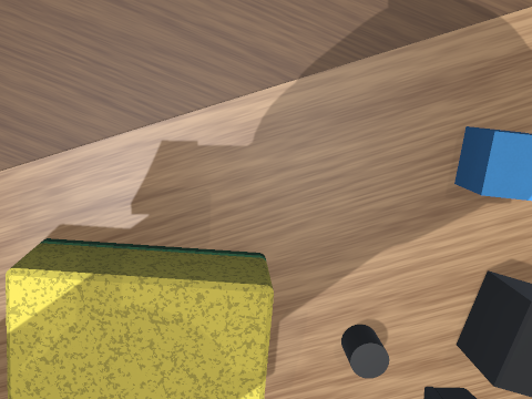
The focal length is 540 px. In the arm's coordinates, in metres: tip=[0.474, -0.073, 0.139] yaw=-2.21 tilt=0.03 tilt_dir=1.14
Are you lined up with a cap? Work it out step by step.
Cap: at (365, 351)
Where the gripper would land: (215, 283)
Offset right in the picture: about 0.060 m
Offset up in the picture: about -0.037 m
Picture right, in the arm's axes = (cos(yaw), sin(yaw)) = (cos(-2.21), sin(-2.21)) = (-0.597, -0.803)
Picture up, in the arm's axes = (-sin(yaw), cos(yaw)) = (0.803, -0.597)
Move = offset right * picture right + offset up * picture up = 0.060 * (-0.597, -0.803) + (-0.037) * (0.803, -0.597) = (-0.066, -0.026) m
Goal = tip + move = (0.474, -0.073) + (-0.066, -0.026) = (0.408, -0.099) m
Length of the move = sqrt((-0.066)^2 + (-0.026)^2) = 0.071 m
Lined up (within 0.02 m)? 0.071 >= 0.02, so no
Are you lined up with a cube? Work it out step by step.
Cube: at (507, 163)
Where the gripper would land: (215, 283)
Offset right in the picture: about 0.104 m
Offset up in the picture: about 0.040 m
Picture right, in the arm's axes = (cos(yaw), sin(yaw)) = (cos(-2.21), sin(-2.21)) = (-0.597, -0.803)
Picture up, in the arm's axes = (-sin(yaw), cos(yaw)) = (0.803, -0.597)
Move = offset right * picture right + offset up * picture up = 0.104 * (-0.597, -0.803) + 0.040 * (0.803, -0.597) = (-0.030, -0.107) m
Goal = tip + move = (0.474, -0.073) + (-0.030, -0.107) = (0.444, -0.180) m
Length of the move = sqrt((-0.030)^2 + (-0.107)^2) = 0.111 m
Lined up (within 0.02 m)? 0.111 >= 0.02, so no
